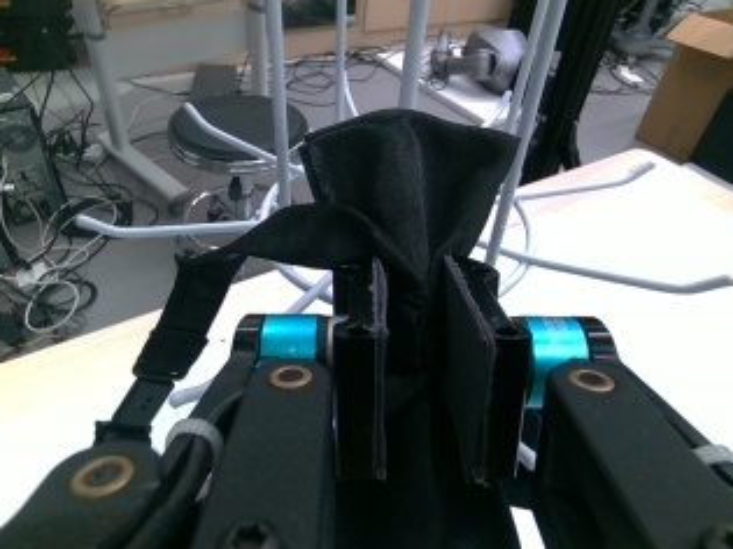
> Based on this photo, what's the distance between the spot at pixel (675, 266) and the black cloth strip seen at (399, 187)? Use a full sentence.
A string stretched from the spot at pixel (675, 266) to the black cloth strip seen at (399, 187) would measure 53.6 cm.
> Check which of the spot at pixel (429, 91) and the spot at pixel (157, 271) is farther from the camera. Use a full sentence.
Seen from the camera, of the spot at pixel (429, 91) and the spot at pixel (157, 271) the further one is the spot at pixel (429, 91).
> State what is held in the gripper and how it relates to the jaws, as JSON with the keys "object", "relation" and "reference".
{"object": "black fabric item", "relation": "in", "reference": "gripper jaws"}
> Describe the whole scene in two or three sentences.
A robot gripper with two flat jaws is pinching a dark fabric item with a buckled strap, in front of a pale metal rack with curved prongs on a light tabletop. Behind the table, the floor of a cluttered workspace holds tangled cables, a round stool and other equipment. A cardboard box stands at the upper right.
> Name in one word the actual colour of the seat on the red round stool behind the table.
Black
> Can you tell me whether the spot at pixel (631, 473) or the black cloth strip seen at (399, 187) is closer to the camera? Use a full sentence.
Between the spot at pixel (631, 473) and the black cloth strip seen at (399, 187), the one that comes first in depth is the spot at pixel (631, 473).
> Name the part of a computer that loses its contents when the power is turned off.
RAM
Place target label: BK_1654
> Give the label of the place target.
BK_1654
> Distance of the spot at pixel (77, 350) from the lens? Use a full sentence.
Seen from the camera, the spot at pixel (77, 350) lies at a depth of 39.2 cm.
